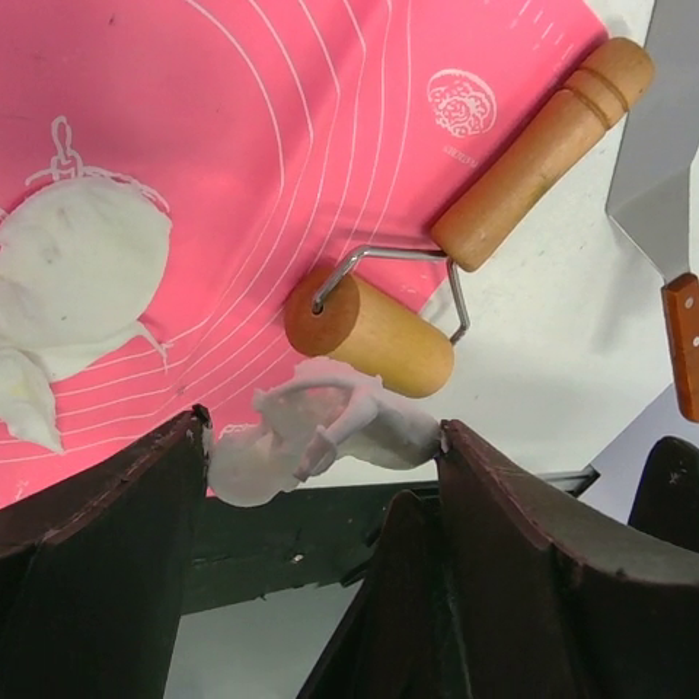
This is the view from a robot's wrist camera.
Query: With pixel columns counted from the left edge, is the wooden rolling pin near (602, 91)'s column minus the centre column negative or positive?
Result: positive
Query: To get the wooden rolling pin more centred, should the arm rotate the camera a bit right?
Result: yes
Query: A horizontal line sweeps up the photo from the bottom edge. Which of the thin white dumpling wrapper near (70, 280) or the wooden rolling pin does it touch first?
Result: the thin white dumpling wrapper
